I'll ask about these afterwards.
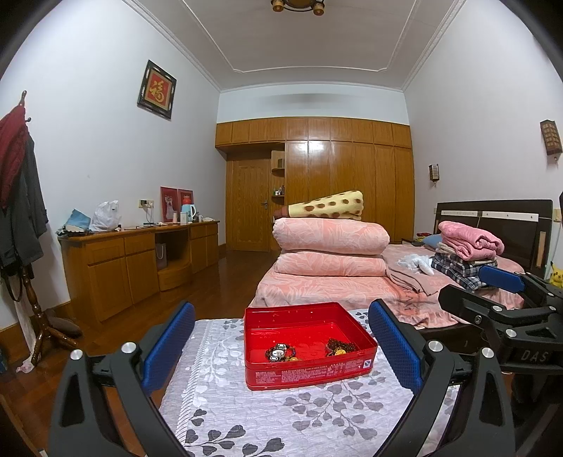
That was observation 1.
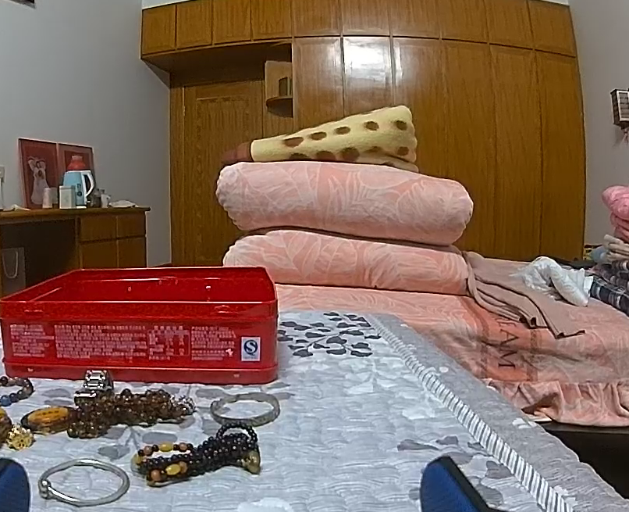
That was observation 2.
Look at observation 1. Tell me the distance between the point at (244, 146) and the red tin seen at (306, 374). 396cm
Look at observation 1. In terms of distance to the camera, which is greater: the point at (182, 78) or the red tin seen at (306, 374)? the point at (182, 78)
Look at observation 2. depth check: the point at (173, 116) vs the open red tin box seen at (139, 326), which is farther the point at (173, 116)
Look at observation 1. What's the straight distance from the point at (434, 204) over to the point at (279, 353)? 321cm
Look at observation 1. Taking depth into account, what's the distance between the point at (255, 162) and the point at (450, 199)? 346cm
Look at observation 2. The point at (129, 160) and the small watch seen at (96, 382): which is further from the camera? the point at (129, 160)
